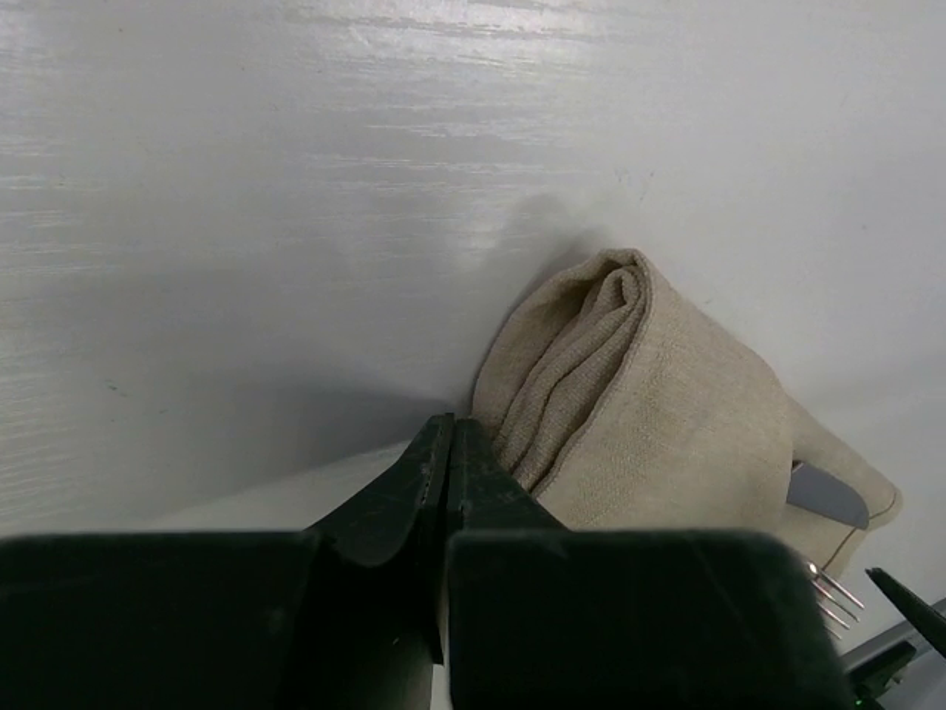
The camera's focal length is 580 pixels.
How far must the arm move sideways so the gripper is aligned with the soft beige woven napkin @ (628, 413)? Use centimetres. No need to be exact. Around 4 centimeters right.
